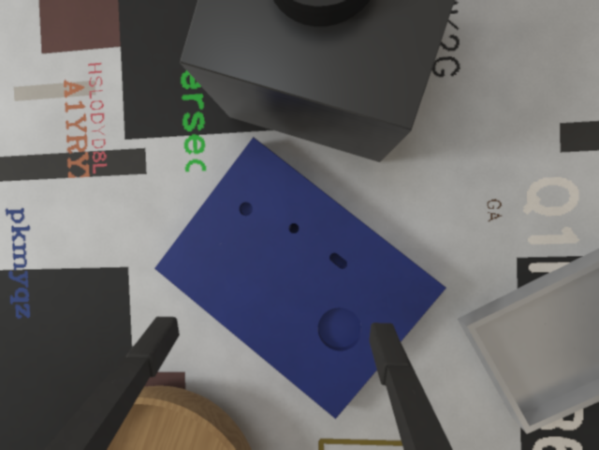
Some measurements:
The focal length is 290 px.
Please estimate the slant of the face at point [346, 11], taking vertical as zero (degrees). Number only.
0
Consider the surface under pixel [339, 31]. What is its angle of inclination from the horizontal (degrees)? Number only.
0
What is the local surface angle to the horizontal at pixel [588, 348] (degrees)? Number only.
0
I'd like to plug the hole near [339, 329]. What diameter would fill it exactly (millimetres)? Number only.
23
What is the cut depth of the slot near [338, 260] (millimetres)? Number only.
8
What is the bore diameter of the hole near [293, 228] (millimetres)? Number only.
6
